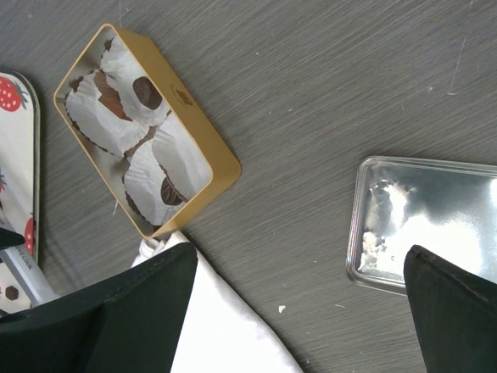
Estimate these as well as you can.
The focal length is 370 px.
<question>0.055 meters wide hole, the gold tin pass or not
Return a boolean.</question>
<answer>False</answer>
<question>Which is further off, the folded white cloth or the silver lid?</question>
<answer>The folded white cloth</answer>
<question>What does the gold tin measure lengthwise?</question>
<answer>0.204 meters</answer>
